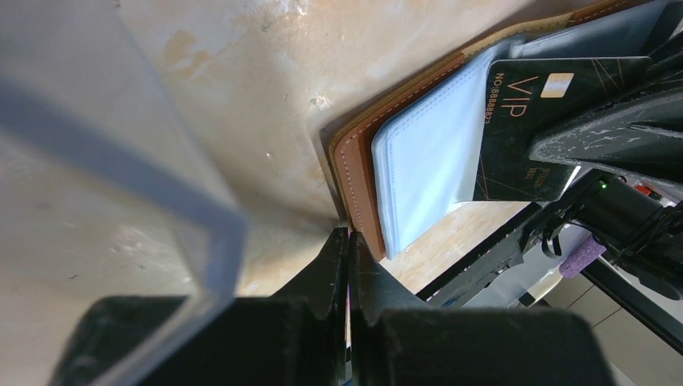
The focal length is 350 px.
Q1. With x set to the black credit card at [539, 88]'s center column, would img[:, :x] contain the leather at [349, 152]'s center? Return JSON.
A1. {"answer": "yes"}

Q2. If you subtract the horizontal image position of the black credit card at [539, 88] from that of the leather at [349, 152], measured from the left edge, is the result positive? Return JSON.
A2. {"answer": "no"}

